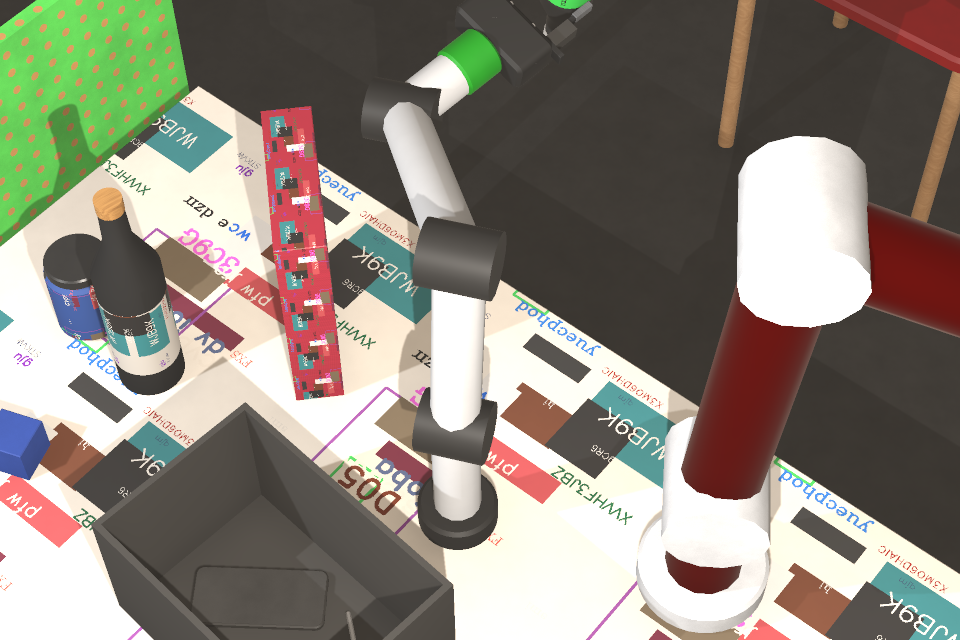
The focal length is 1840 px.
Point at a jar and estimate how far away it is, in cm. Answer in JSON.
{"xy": [74, 286], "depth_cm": 205.2}
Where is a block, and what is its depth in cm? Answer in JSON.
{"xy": [21, 444], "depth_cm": 199.5}
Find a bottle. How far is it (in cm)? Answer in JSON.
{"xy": [134, 302], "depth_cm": 195.3}
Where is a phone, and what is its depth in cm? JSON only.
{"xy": [260, 598], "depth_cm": 192.6}
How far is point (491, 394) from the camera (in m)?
2.089
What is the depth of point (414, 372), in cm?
210.8
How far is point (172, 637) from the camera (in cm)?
183.7
